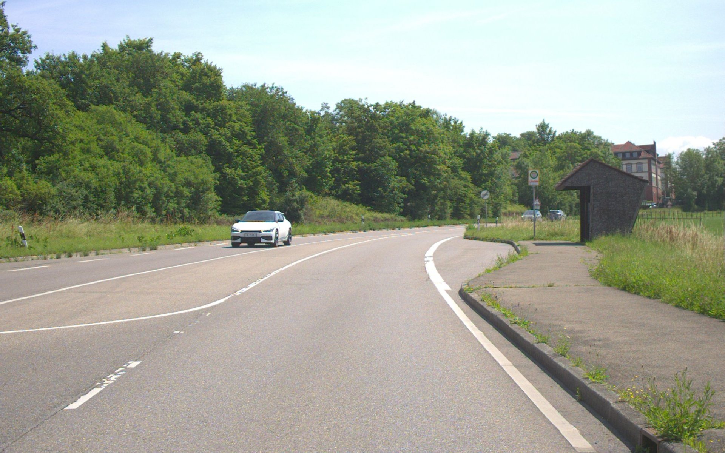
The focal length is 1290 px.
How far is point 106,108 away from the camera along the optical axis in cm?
7286

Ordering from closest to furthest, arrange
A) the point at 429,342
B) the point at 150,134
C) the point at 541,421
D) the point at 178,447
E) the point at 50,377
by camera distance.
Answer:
1. the point at 178,447
2. the point at 541,421
3. the point at 50,377
4. the point at 429,342
5. the point at 150,134

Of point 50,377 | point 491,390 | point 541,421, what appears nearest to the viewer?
point 541,421

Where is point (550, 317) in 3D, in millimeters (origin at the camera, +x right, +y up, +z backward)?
(2354, -1178, -16022)

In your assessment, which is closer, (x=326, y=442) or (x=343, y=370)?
(x=326, y=442)

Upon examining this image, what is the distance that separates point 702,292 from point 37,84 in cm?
4986

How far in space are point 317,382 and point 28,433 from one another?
10.4ft

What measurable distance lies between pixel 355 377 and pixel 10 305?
1028 centimetres

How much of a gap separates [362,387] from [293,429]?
219 centimetres

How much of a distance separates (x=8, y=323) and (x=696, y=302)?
9.03 m

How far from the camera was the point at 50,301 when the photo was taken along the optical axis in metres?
21.1

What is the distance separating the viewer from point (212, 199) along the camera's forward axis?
78.1m

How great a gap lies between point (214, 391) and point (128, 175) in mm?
57767

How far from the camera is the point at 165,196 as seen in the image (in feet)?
241

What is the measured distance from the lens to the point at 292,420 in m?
9.29

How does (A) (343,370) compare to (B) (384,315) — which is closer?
(A) (343,370)

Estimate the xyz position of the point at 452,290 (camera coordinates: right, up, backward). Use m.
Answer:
(1.71, -1.27, -24.06)

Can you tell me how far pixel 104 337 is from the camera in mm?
15306

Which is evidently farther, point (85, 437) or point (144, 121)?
point (144, 121)

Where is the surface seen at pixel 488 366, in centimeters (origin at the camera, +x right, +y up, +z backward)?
(124, -139, -1252)

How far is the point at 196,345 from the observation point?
14.5 meters

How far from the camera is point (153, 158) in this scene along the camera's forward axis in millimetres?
72174

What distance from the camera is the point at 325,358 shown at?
13097mm
